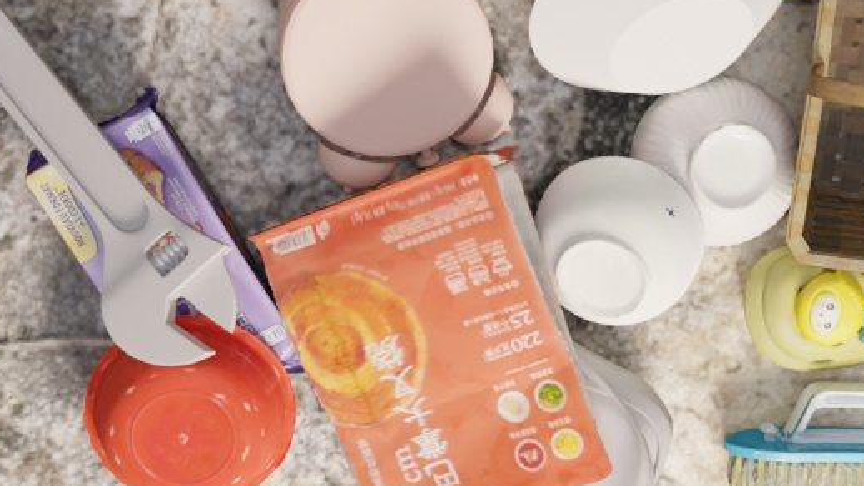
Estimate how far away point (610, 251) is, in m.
0.955
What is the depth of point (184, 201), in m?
0.942
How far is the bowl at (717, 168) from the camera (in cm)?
101.4
